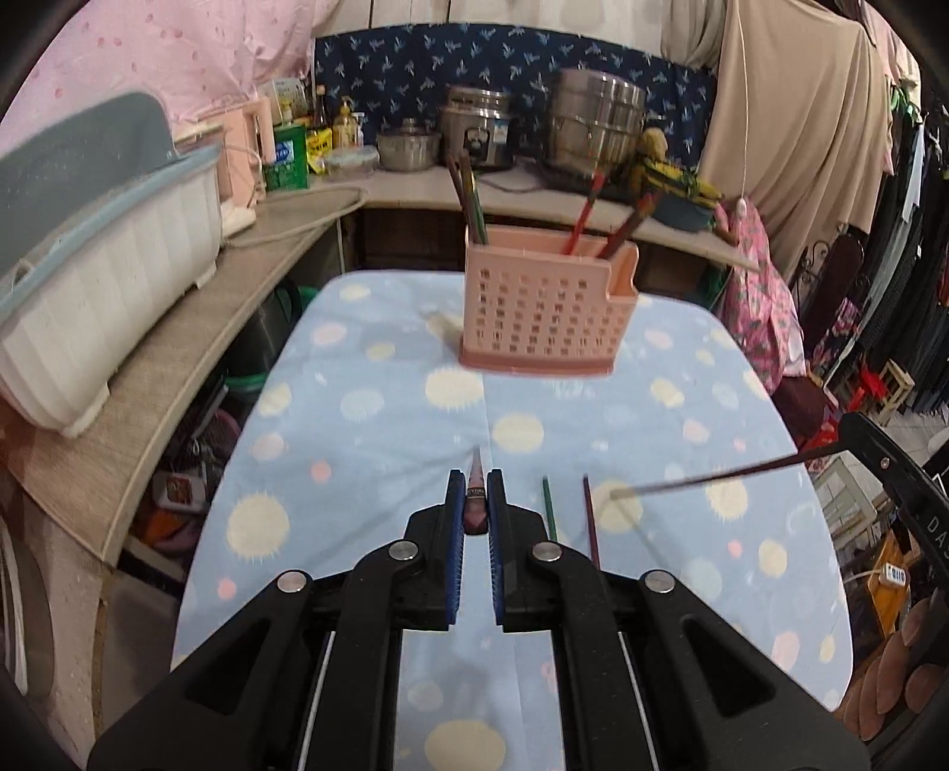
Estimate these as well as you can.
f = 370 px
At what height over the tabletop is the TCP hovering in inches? 6.4 in.
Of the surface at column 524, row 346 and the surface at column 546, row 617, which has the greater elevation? The surface at column 546, row 617.
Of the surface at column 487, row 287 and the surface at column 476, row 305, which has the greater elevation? The surface at column 487, row 287.
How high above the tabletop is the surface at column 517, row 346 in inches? 1.3 in.
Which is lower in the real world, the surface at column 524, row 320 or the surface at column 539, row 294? The surface at column 524, row 320.
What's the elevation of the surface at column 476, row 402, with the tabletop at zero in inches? 0.0 in.
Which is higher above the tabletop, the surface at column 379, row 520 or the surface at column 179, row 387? The surface at column 179, row 387.
